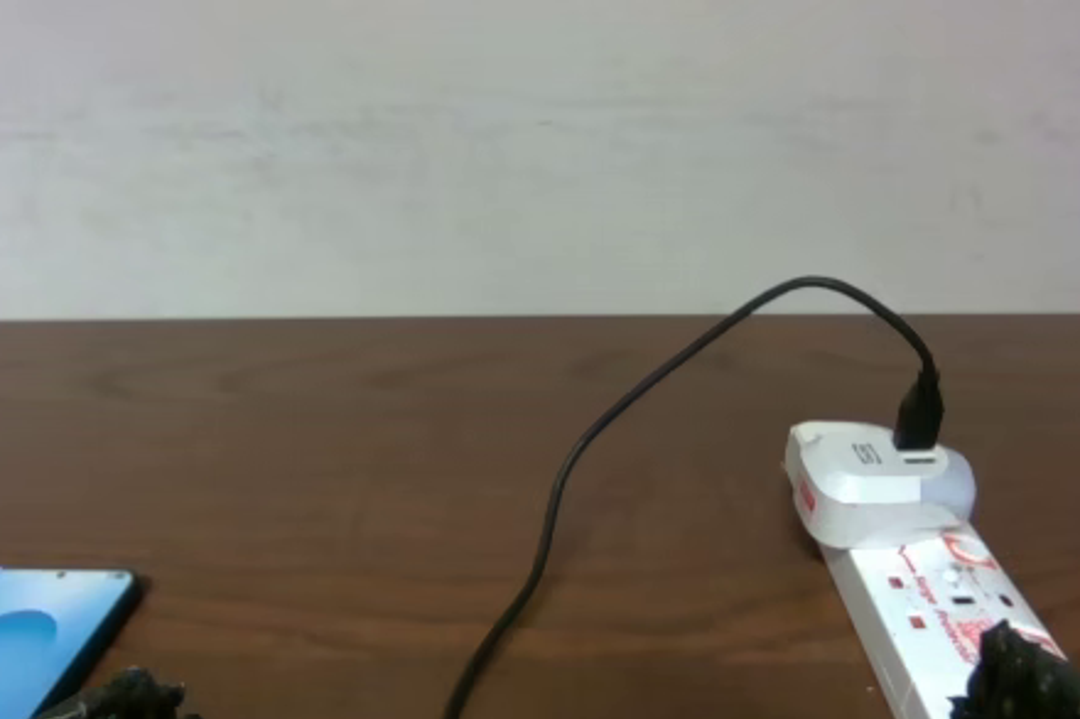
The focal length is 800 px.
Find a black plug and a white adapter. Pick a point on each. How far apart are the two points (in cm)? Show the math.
Black plug: pixel (921, 415), depth: about 33.0 cm
White adapter: pixel (882, 499), depth: about 32.2 cm
Difference in the image plane: about 3.9 cm
Depth difference = 33.0 - 32.2 = 0.8 cm
Straight-line distance = sqrt(difference in the image plane^2 + depth difference^2) = sqrt(3.9^2 + 0.8^2) = 4.0 cm
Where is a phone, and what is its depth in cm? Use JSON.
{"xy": [8, 651], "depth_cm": 31.4}
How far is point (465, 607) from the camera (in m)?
0.344
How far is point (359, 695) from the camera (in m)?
0.304
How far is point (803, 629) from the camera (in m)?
0.329
